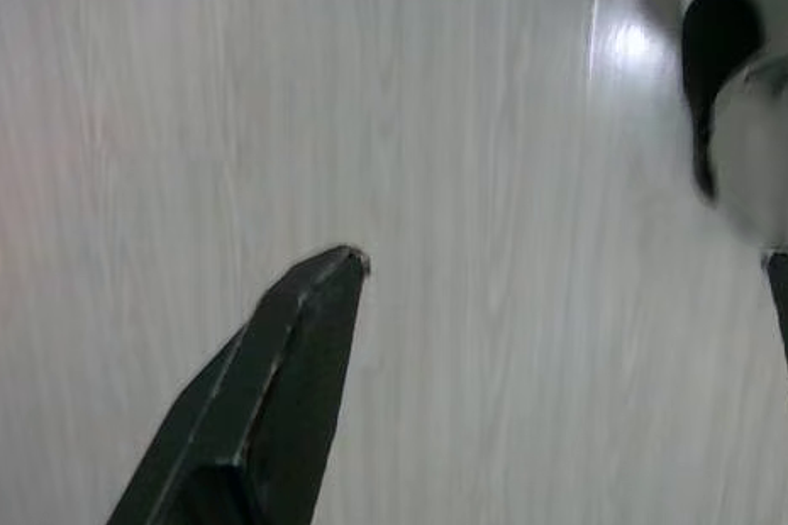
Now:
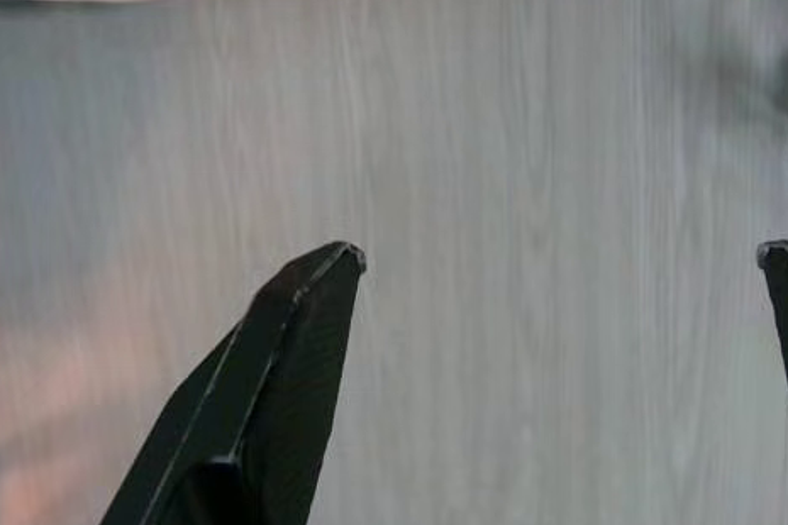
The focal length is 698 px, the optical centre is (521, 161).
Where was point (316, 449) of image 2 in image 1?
on the gripper
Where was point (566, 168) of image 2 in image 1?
[411, 71]
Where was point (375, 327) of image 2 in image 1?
[236, 206]
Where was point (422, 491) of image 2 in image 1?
hidden
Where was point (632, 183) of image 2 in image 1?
[465, 86]
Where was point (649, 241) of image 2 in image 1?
[477, 132]
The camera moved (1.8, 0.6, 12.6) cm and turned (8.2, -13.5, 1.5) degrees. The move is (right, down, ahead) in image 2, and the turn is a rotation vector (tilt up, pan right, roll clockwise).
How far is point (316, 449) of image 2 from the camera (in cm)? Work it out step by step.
Match in image 1: it moves with the camera, so can't triangulate
Depth by eye ≈ 8.9 cm
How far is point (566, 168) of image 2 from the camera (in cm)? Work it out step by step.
Match in image 1: (411, 71)
Lens distortion: small
With the camera's turn undone = (411, 71) rotated by (-8.2, 13.5, -1.5) degrees = (576, 173)
Shift in x = 576 - 566 = 10 px
Pixels from centre = 576 - 521 = 55 px
Depth = (focal length · move right - pixels from centre · move ahead) / shift = (698 · 1.8 - 55 · 12.6) / 10 = (1256.4 - 693) / 10 = 563.4 / 10 = 56.3 cm
